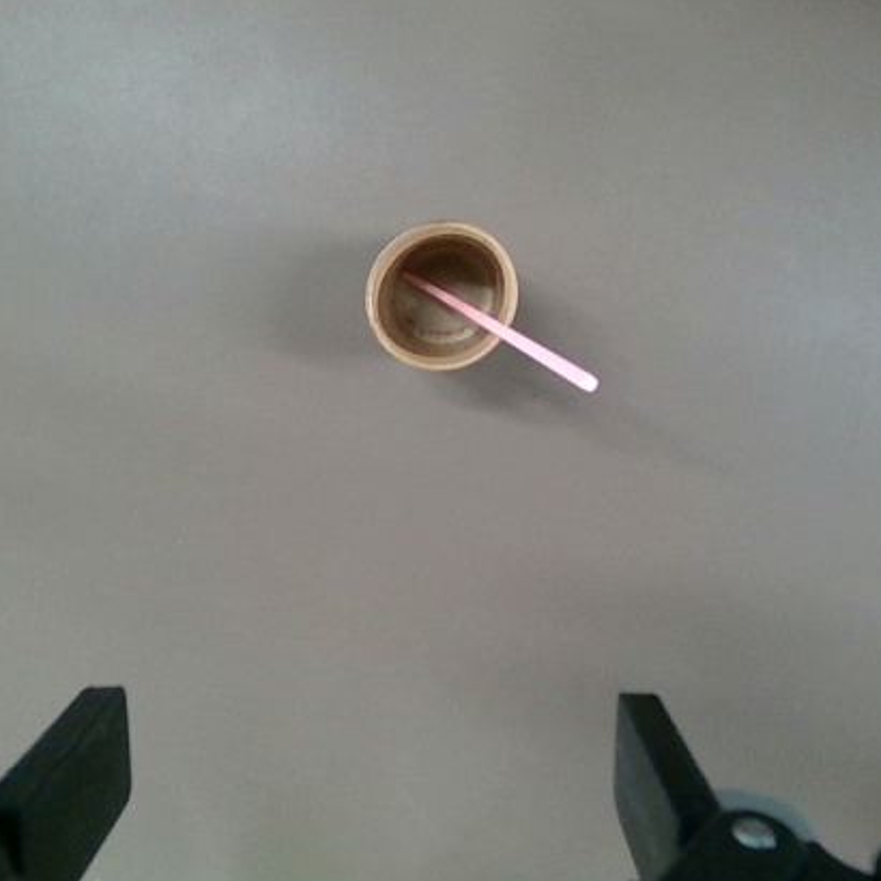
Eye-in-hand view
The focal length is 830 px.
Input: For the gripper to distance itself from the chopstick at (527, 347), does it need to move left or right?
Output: left
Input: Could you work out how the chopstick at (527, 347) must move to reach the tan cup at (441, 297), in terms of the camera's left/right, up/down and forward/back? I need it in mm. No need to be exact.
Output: 50 millimetres to the left, then 34 millimetres up, then 37 millimetres forward
